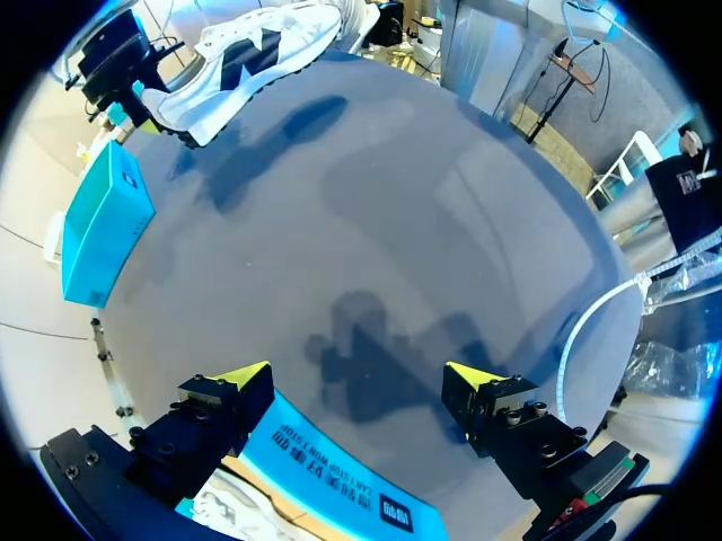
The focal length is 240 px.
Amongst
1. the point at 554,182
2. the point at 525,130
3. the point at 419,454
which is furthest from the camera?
the point at 525,130

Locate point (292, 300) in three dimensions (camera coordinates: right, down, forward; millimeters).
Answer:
(-88, 32, 308)

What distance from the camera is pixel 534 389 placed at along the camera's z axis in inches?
2.48

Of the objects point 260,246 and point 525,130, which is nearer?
point 260,246

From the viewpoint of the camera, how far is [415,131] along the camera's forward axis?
361 mm

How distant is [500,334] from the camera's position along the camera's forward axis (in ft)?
0.93

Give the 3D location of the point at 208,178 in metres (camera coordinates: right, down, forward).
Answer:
(-0.292, -0.189, 0.367)

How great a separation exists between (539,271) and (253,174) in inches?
19.72

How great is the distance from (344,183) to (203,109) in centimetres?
23.2

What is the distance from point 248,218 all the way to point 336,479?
14.92 inches

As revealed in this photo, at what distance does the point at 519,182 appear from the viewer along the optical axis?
330mm

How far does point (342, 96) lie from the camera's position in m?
0.39

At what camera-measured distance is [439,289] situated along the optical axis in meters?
0.30

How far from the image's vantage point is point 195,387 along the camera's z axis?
0.06 meters

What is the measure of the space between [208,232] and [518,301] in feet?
1.64

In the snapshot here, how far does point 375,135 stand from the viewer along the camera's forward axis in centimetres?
36.1

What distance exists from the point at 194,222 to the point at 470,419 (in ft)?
1.51

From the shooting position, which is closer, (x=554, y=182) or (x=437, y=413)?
(x=437, y=413)

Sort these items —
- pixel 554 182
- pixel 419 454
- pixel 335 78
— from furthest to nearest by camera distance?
pixel 335 78 > pixel 554 182 > pixel 419 454

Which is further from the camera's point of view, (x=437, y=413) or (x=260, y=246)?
(x=260, y=246)

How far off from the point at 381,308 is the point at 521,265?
0.735 ft

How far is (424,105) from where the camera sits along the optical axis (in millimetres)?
377

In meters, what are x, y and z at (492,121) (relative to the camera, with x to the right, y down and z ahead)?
(0.280, -0.325, 0.364)
